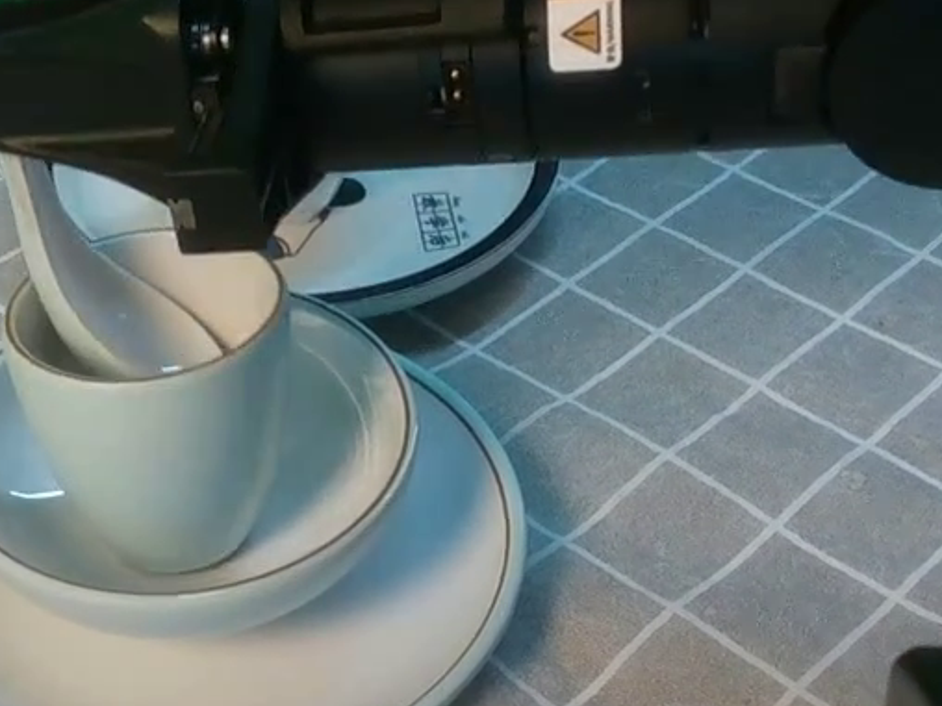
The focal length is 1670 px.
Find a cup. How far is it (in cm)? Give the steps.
Pixel: (162, 443)
Endpoints: (23, 411), (283, 393)
Size in the image = sqrt((283 - 23)**2 + (411 - 393)**2) = 261 px
Actual size ~ 6.5 cm
Distance from the camera = focal length * actual size / size in the image = 1670 * 6.5 / 261 = 41.6 cm
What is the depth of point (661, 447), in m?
0.512
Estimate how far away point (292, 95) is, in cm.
37.8
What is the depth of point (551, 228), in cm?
60.3
